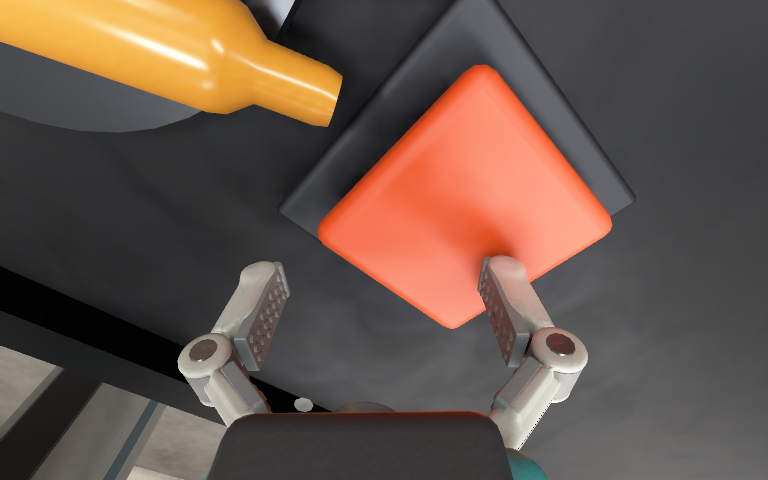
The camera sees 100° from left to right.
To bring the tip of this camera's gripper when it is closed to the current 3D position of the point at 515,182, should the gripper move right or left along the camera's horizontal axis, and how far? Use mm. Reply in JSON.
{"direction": "right", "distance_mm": 40}

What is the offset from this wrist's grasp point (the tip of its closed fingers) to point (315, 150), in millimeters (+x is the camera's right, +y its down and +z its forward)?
(-25, -46, 2)

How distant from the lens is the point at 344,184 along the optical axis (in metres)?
0.120

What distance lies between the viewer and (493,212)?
0.104 meters

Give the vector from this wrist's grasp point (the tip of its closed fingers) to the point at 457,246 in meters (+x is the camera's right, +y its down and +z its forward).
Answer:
(0.026, -0.010, -0.008)

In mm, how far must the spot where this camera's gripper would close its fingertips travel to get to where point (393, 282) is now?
6

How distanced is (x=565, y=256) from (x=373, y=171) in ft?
0.240

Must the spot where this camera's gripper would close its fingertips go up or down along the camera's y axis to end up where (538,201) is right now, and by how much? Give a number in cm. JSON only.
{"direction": "up", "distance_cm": 2.4}

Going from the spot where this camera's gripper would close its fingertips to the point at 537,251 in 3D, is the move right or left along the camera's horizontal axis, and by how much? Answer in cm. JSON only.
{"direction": "right", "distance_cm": 5.4}

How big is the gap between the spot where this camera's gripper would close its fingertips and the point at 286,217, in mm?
44

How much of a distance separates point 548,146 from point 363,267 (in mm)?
70

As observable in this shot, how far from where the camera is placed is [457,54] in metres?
0.096

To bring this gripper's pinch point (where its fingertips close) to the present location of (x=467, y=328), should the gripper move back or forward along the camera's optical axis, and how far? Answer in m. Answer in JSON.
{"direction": "forward", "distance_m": 0.060}

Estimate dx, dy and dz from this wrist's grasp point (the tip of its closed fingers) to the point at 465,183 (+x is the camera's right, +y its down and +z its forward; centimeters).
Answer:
(2.5, -2.9, -2.2)

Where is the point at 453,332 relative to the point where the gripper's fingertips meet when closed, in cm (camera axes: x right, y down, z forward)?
(3.9, 3.9, 6.2)

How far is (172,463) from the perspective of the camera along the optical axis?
2374mm

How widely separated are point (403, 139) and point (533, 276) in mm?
70

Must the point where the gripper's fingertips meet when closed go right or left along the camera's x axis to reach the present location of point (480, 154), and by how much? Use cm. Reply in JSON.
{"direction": "right", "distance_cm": 2.8}

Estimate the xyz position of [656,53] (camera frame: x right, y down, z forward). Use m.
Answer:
(0.086, -0.059, 0.103)

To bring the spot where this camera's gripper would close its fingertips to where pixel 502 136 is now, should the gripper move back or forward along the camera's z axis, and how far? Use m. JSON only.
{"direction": "back", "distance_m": 0.030}
